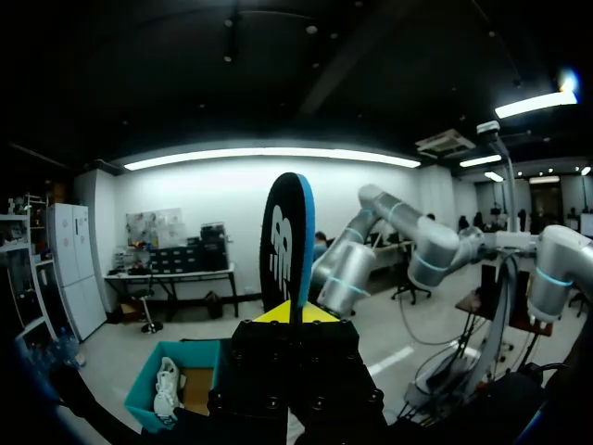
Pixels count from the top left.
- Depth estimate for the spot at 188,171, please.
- 2.88 m
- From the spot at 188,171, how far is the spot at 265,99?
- 1.74 m
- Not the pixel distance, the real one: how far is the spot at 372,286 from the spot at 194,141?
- 3.96 m
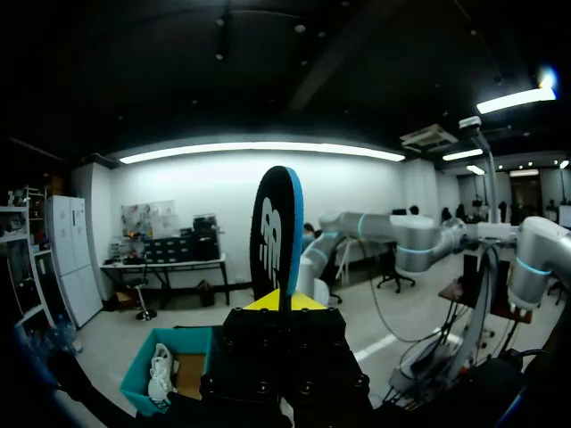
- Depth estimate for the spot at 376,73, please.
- 1.89 m
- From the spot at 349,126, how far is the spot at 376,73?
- 1.52 m
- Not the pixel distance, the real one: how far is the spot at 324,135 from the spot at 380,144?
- 1.44 m
